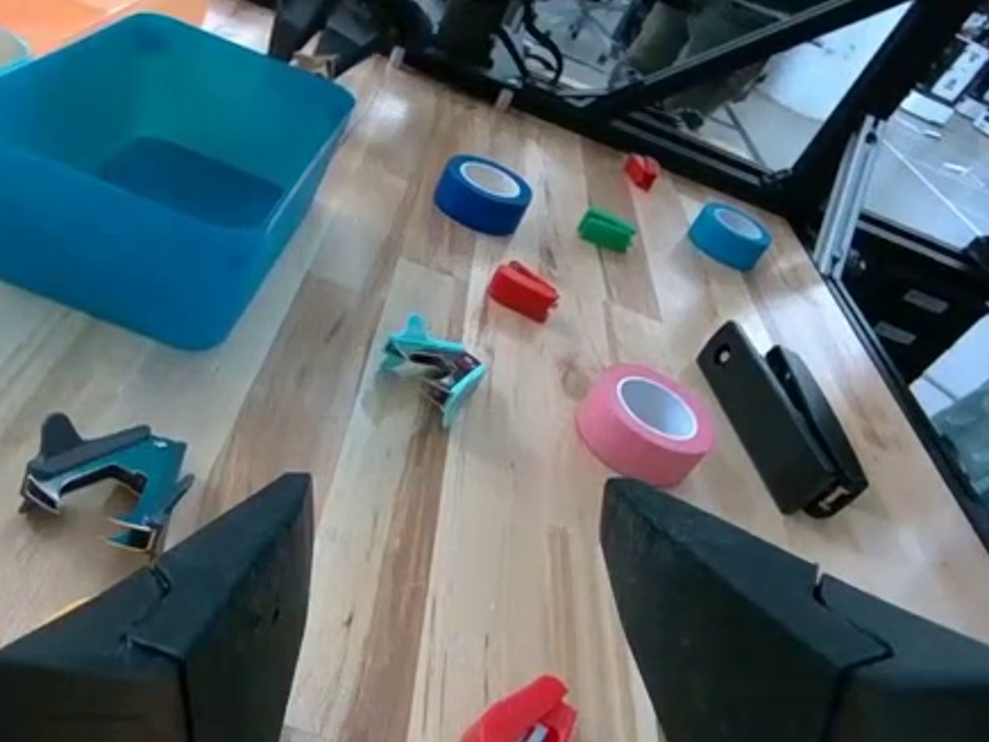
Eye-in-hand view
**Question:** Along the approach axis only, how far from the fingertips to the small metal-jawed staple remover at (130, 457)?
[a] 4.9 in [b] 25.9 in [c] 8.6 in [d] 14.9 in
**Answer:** [a] 4.9 in

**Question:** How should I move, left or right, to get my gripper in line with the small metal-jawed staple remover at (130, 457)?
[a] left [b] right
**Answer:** [a] left

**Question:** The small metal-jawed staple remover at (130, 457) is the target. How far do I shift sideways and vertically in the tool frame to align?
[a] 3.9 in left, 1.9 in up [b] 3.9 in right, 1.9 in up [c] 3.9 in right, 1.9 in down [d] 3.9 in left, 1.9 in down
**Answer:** [d] 3.9 in left, 1.9 in down

